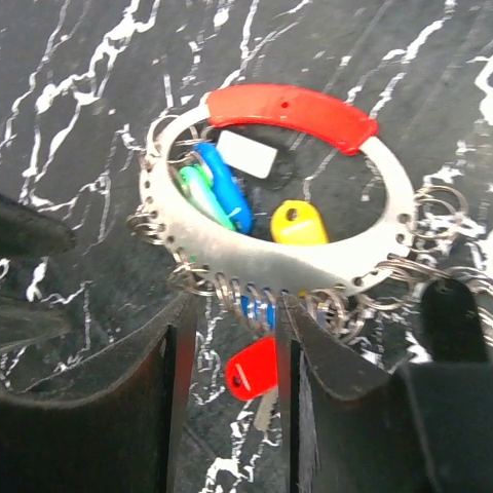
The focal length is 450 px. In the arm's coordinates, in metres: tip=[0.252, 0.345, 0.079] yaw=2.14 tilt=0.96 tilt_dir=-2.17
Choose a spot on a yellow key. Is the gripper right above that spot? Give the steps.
Yellow key: pixel (296, 221)
Where the gripper would land: (304, 286)
Gap right in the picture ~ -0.001 m
Gap up in the picture ~ 0.029 m
Picture right, in the arm's axes = (cos(yaw), sin(yaw)) = (cos(2.14), sin(2.14)) = (-0.539, 0.842)
Picture up, in the arm's axes = (-sin(yaw), cos(yaw)) = (-0.842, -0.539)
Move = gap right * picture right + gap up * picture up = -0.001 * (-0.539, 0.842) + 0.029 * (-0.842, -0.539) = (-0.024, -0.016) m
New position = tip + move = (0.252, 0.345) + (-0.024, -0.016) = (0.228, 0.329) m
Length of the move = sqrt((-0.024)**2 + (-0.016)**2) = 0.029 m
Lined up (within 0.02 m)? 0.029 >= 0.02, so no
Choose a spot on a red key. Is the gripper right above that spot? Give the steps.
Red key: pixel (251, 367)
Where the gripper would land: (304, 286)
Gap right in the picture ~ -0.027 m
Gap up in the picture ~ -0.040 m
Picture right, in the arm's axes = (cos(yaw), sin(yaw)) = (cos(2.14), sin(2.14)) = (-0.539, 0.842)
Picture up, in the arm's axes = (-sin(yaw), cos(yaw)) = (-0.842, -0.539)
Move = gap right * picture right + gap up * picture up = -0.027 * (-0.539, 0.842) + (-0.040) * (-0.842, -0.539) = (0.048, -0.001) m
New position = tip + move = (0.252, 0.345) + (0.048, -0.001) = (0.300, 0.344) m
Length of the move = sqrt(0.048**2 + (-0.001)**2) = 0.048 m
Lined up (within 0.02 m)? 0.048 >= 0.02, so no
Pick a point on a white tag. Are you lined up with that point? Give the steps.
White tag: pixel (244, 153)
Where the gripper would land: (304, 286)
Gap right in the picture ~ -0.028 m
Gap up in the picture ~ 0.062 m
Picture right, in the arm's axes = (cos(yaw), sin(yaw)) = (cos(2.14), sin(2.14)) = (-0.539, 0.842)
Picture up, in the arm's axes = (-sin(yaw), cos(yaw)) = (-0.842, -0.539)
Move = gap right * picture right + gap up * picture up = -0.028 * (-0.539, 0.842) + 0.062 * (-0.842, -0.539) = (-0.037, -0.057) m
New position = tip + move = (0.252, 0.345) + (-0.037, -0.057) = (0.215, 0.288) m
Length of the move = sqrt((-0.037)**2 + (-0.057)**2) = 0.068 m
Lined up (within 0.02 m)? 0.068 >= 0.02, so no
